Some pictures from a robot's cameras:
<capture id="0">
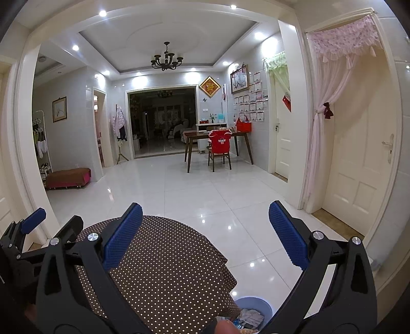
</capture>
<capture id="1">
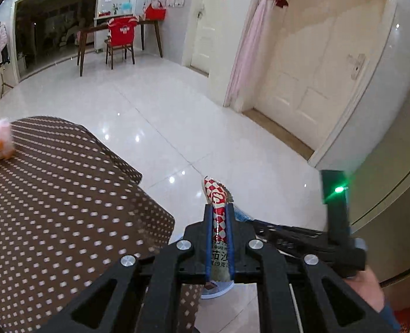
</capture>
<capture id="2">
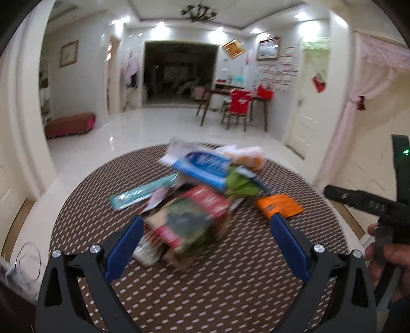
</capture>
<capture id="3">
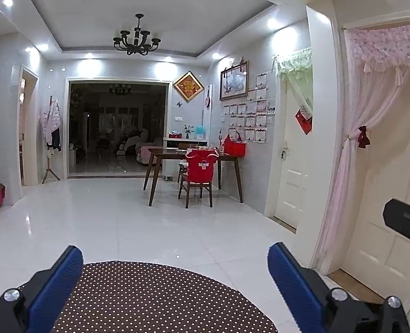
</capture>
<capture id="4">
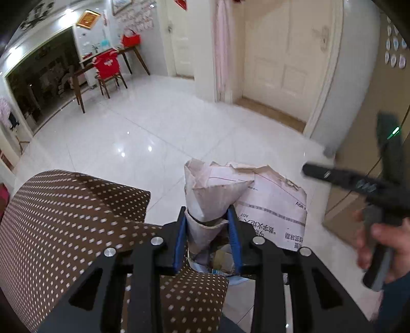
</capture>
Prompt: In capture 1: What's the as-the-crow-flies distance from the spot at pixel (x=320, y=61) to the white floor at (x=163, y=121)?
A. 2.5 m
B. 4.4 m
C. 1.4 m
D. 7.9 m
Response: C

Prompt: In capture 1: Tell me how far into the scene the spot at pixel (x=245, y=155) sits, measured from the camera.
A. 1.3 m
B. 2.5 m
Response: A

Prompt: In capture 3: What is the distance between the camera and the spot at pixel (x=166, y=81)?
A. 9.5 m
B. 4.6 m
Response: B

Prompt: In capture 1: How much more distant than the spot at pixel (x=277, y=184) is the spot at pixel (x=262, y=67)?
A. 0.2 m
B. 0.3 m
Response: B

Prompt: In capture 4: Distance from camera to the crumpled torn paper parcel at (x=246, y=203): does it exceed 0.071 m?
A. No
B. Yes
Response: B

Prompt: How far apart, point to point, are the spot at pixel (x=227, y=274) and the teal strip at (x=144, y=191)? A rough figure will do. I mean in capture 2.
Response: 0.2 m

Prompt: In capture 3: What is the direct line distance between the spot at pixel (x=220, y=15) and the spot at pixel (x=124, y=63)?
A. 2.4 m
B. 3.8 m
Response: A

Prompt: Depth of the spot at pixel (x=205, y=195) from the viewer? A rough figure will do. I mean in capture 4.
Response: 0.1 m

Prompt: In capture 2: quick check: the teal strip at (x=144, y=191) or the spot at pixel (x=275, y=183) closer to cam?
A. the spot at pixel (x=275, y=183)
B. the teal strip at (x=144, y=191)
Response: B

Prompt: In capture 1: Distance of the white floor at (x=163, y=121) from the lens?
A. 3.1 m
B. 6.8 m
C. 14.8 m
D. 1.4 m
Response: D

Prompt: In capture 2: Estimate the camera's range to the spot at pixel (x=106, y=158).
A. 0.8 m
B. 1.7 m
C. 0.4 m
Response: B

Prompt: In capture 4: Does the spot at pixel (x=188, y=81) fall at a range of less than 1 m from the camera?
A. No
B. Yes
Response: A

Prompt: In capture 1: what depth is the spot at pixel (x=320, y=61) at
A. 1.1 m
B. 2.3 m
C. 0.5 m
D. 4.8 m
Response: A

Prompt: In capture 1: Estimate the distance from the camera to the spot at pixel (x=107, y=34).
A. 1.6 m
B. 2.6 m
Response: B

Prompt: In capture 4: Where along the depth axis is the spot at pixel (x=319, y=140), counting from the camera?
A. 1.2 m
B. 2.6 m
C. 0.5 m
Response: A

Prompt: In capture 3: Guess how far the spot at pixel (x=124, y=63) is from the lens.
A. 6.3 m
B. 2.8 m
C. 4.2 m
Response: C

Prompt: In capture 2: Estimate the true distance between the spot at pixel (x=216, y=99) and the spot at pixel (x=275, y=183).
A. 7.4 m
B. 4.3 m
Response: B

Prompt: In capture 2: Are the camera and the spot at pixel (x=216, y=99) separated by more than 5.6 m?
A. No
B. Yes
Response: A

